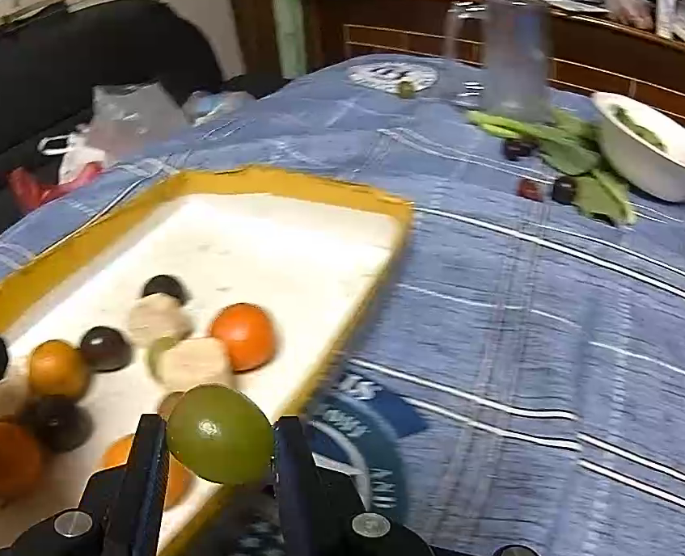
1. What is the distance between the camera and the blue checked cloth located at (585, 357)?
0.259m.
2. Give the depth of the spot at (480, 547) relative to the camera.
0.175m.
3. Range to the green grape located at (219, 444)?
0.107m.
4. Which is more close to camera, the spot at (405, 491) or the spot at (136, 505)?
The spot at (136, 505).
